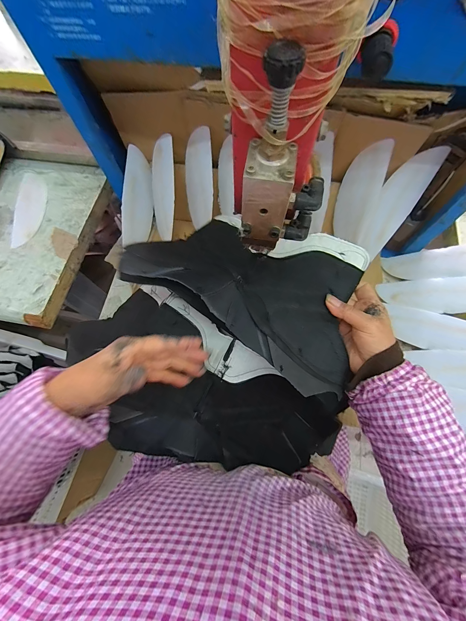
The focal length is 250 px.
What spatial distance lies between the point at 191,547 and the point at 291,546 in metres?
0.084

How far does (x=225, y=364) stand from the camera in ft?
1.165

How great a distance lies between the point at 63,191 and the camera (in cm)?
60.6

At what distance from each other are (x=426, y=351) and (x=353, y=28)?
0.498m

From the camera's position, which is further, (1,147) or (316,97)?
(1,147)

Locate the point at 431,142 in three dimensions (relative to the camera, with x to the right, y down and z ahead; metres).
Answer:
(0.335, -0.285, 0.431)

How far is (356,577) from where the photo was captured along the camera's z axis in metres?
0.197

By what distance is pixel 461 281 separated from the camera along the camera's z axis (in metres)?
0.480

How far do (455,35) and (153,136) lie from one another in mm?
442

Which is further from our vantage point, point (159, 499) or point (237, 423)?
point (237, 423)

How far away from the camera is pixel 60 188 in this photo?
61.0 cm

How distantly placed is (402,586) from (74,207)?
783 millimetres

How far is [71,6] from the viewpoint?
279 mm

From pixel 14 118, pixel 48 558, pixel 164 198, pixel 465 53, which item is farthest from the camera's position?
pixel 14 118

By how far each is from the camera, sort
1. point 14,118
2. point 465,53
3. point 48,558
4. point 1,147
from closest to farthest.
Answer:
point 48,558
point 465,53
point 1,147
point 14,118

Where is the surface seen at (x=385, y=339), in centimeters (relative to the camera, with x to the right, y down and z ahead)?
(17.6, 3.4, 29.3)

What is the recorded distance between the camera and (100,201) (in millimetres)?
616

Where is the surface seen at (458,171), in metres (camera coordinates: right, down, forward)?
(0.389, -0.241, 0.440)

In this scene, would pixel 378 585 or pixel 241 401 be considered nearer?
pixel 378 585

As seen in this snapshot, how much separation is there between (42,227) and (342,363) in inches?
26.35

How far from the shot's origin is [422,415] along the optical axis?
27.1 cm

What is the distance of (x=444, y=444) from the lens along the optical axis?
26.2 centimetres

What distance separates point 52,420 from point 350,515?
447mm
